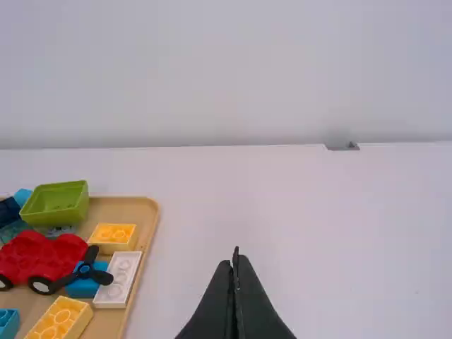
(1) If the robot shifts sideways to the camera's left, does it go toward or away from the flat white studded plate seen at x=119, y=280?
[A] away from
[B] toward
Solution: B
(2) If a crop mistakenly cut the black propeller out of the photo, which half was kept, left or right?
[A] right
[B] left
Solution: A
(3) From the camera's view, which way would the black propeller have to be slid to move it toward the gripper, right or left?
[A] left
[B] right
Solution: B
